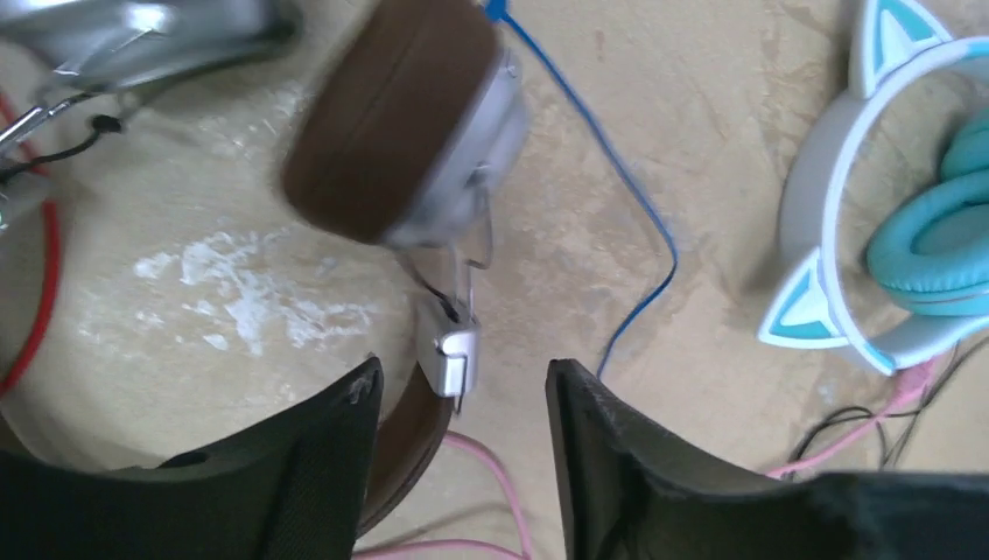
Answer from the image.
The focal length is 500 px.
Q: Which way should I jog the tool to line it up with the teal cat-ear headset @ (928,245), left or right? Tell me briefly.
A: The teal cat-ear headset @ (928,245)? right.
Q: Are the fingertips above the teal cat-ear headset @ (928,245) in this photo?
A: No.
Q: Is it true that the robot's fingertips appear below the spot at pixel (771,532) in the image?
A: No.
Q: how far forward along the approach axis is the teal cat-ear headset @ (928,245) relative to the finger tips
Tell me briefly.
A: Around 109 millimetres forward.
